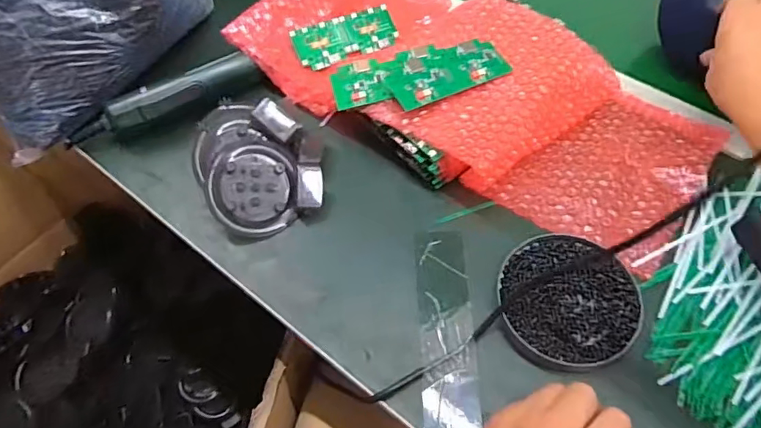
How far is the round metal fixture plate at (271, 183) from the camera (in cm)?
49.0
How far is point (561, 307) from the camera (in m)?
0.422
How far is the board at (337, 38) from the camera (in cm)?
57.6
